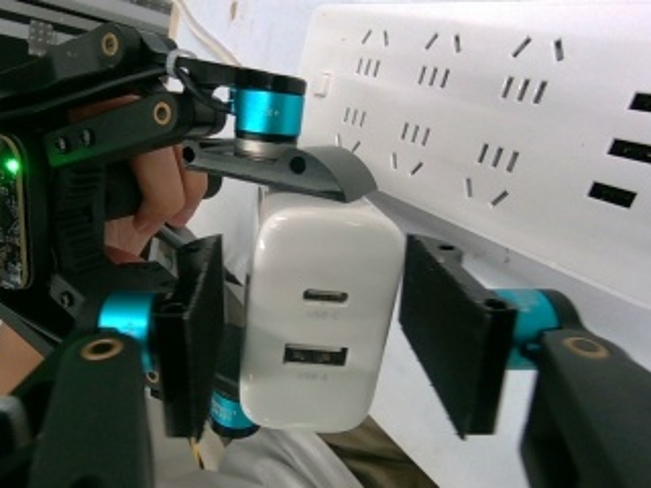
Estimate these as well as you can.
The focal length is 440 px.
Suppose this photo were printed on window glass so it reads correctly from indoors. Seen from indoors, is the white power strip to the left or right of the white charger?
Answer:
Right
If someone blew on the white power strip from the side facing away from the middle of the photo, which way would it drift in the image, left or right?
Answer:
Left
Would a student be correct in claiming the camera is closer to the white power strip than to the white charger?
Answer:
No
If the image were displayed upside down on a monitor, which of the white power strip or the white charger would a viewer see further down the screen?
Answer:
The white power strip
